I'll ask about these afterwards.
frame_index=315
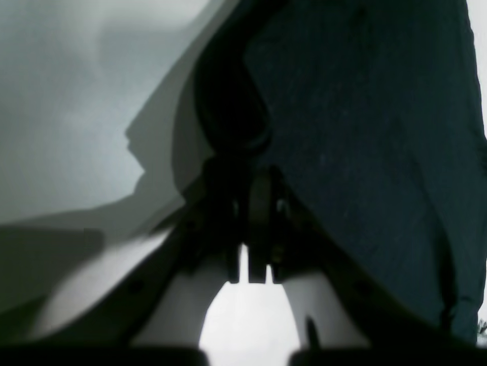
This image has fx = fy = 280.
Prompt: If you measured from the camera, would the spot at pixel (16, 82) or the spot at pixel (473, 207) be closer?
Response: spot at pixel (16, 82)

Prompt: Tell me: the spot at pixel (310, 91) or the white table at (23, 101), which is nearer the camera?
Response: white table at (23, 101)

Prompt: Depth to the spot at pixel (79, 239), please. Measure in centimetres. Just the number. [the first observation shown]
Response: 9.1

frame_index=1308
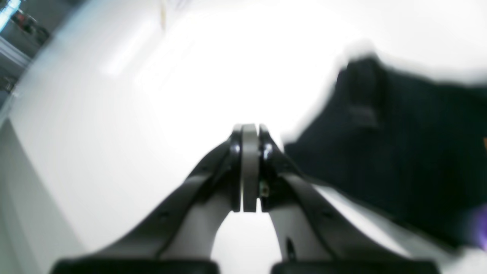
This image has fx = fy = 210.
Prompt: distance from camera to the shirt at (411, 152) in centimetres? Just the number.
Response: 22.2

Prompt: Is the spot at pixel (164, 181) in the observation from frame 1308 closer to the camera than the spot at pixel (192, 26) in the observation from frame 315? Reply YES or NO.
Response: NO.

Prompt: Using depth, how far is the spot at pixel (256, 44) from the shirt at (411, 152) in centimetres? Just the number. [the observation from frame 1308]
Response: 30.1

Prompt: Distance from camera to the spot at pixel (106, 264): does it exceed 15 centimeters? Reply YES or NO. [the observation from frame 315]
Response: NO.

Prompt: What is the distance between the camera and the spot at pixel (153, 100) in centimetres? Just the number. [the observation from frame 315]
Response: 9.9

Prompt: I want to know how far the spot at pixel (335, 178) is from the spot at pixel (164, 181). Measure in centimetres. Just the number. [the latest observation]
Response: 26.2

